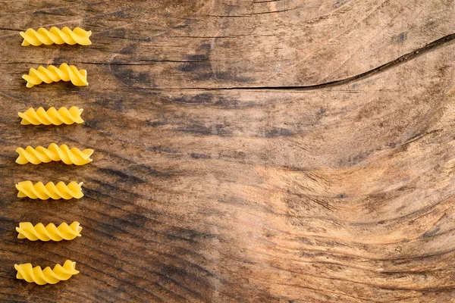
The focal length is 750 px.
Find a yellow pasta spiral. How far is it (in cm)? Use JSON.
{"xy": [54, 154], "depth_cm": 41.8}
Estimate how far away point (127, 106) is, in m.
0.43
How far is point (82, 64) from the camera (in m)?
0.43
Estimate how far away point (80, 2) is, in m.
0.44
